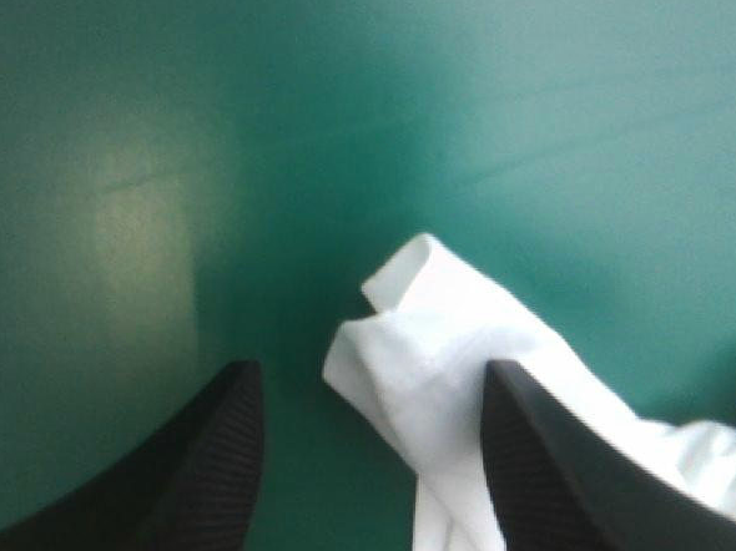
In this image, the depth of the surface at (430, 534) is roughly 15.6 centimetres.
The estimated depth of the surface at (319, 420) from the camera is 14.9 centimetres.
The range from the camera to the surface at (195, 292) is 13.9 centimetres.
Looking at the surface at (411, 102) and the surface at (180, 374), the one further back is the surface at (180, 374).
